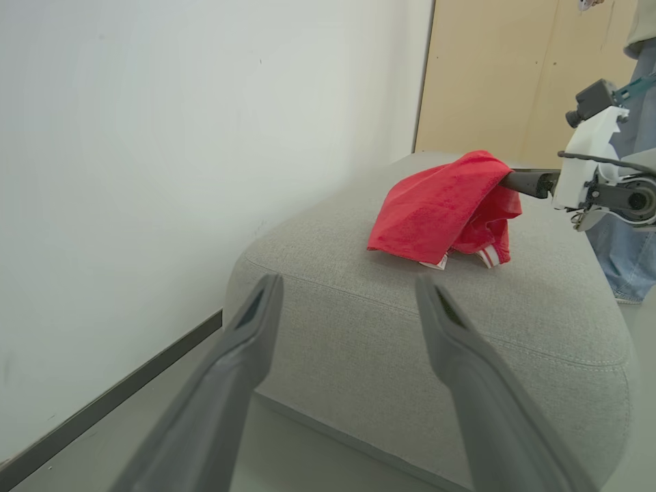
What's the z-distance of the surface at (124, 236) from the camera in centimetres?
About 61.4 cm.

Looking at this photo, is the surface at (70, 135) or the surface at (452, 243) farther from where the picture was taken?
The surface at (70, 135).

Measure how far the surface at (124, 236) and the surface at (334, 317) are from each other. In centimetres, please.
About 43.0 cm.

